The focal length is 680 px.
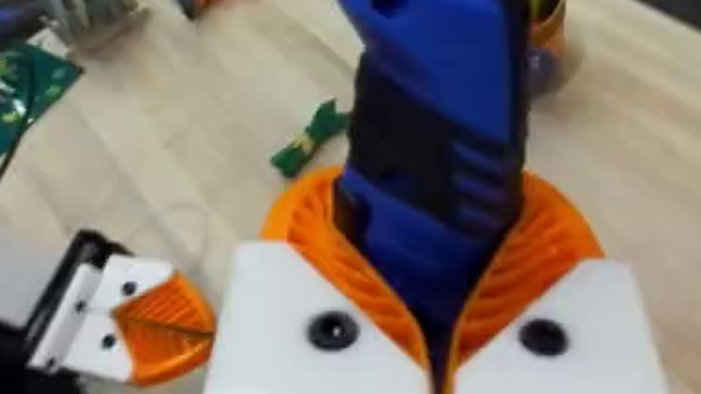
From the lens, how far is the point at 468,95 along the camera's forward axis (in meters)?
0.16

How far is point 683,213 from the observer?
0.60 metres

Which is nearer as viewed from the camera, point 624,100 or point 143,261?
point 143,261

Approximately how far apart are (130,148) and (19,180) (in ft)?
0.48

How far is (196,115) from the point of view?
863 mm

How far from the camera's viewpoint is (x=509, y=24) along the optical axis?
0.15 metres

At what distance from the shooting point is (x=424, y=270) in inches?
6.78

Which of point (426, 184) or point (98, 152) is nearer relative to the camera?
point (426, 184)

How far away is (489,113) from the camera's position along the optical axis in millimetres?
157

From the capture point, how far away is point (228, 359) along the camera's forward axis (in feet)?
0.45

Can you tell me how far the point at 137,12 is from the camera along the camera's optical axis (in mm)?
1015

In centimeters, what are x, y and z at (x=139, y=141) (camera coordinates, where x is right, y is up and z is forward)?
(-25.7, 7.0, 86.7)

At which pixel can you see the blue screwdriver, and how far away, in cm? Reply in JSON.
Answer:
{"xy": [430, 132], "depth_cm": 16.1}

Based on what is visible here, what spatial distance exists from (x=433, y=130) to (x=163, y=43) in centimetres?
87.8

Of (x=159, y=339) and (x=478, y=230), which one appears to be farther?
(x=159, y=339)

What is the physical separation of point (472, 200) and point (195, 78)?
0.79 meters

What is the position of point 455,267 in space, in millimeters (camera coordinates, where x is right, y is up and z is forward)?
(27, -18, 170)
